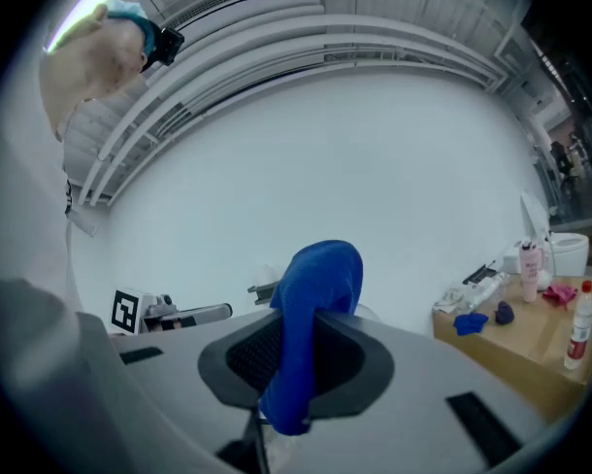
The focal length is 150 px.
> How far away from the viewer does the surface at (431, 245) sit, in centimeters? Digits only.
62.7
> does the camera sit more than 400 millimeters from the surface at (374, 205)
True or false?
true
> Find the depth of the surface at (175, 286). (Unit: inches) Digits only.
33.4
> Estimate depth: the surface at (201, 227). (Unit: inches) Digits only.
33.4
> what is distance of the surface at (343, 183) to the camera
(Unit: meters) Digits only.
0.736
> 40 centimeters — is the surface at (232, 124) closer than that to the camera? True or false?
false
